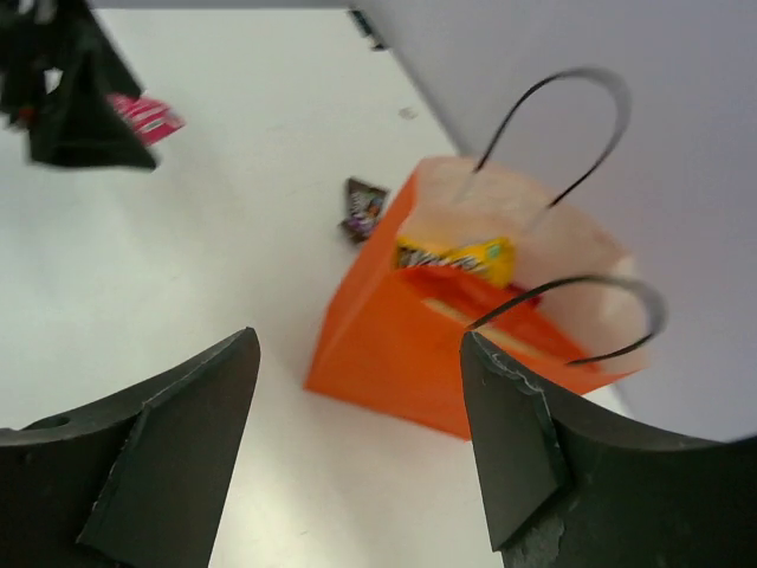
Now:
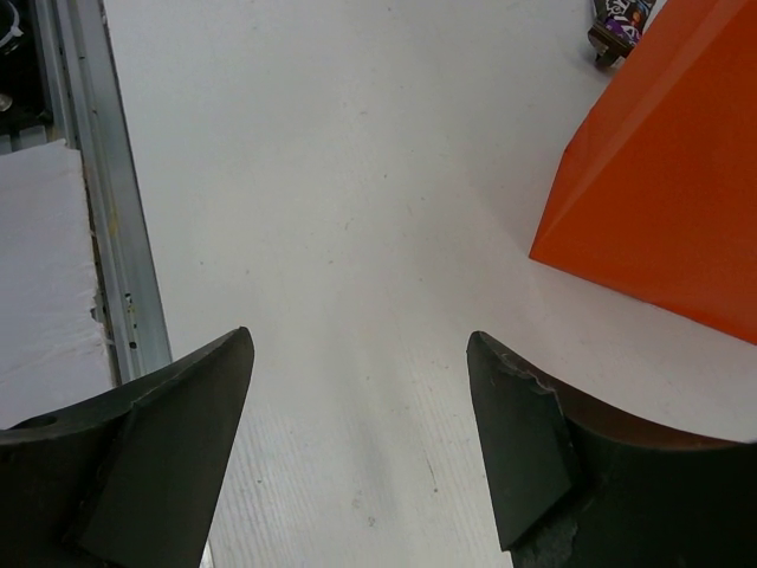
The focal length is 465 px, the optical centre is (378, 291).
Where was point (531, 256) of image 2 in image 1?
[307, 387]
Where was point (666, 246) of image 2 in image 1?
[381, 386]
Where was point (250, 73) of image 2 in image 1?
[68, 247]
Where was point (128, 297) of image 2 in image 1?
out of view
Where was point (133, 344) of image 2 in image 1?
out of view
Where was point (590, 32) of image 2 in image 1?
[341, 224]
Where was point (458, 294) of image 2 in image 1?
[251, 424]
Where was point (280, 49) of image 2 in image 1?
[97, 224]
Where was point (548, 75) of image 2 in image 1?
[315, 247]
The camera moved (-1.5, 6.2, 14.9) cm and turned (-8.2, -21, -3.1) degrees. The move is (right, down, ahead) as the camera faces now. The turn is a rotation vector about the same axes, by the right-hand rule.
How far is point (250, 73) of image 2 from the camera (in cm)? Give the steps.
In image 1: (68, 247)
Lens distortion: small
Without the rotation = (68, 247) rotated by (8.2, 21, 3.1) degrees = (273, 179)
Shift in y = 179 − 73 = 106 px
Pixels from centre = 179 − 291 = -112 px
Depth = (focal length × move down − pixels from centre × move ahead) ÷ shift = (465 × 6.2 − (-112) × 14.9) ÷ 106 = (2883 − (-1668.8)) ÷ 106 = 4551.8 ÷ 106 = 42.9 cm
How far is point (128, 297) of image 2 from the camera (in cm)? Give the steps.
In image 1: out of view, so can't triangulate
Depth ≈ 36.1 cm
